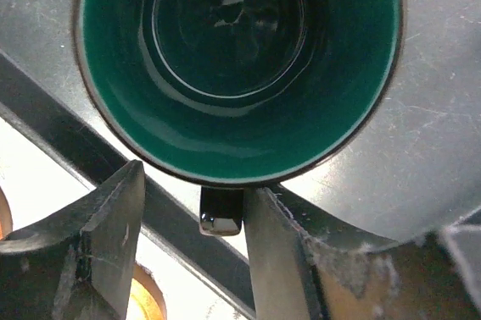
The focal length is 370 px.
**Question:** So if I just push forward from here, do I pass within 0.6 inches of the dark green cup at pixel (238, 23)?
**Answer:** no

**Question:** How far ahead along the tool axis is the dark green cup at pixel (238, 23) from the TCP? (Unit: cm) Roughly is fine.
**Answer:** about 5 centimetres

